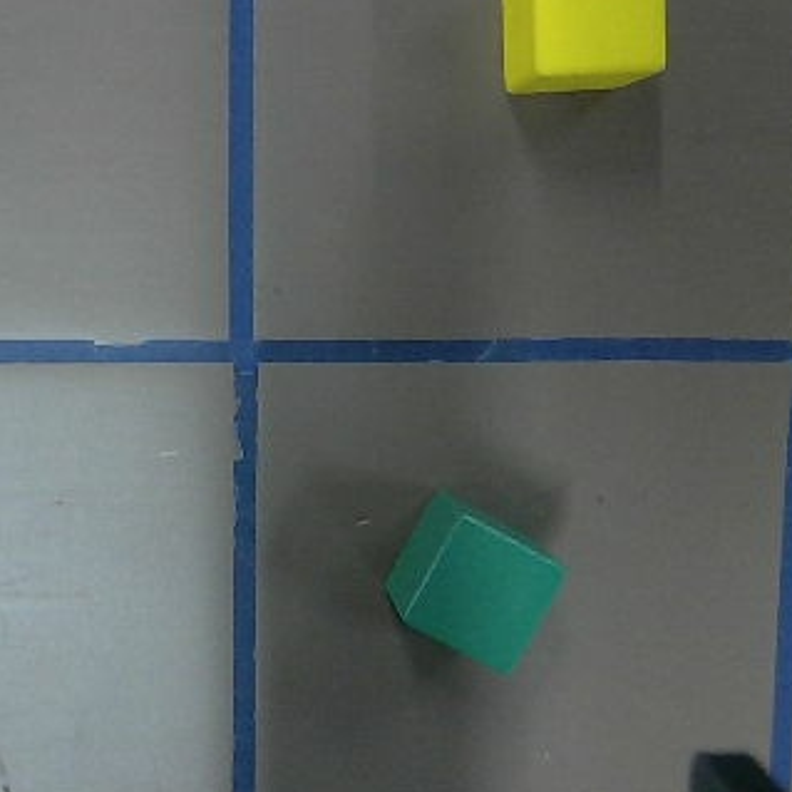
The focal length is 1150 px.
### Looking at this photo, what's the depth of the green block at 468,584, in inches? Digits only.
17.6

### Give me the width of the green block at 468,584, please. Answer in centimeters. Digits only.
5.9

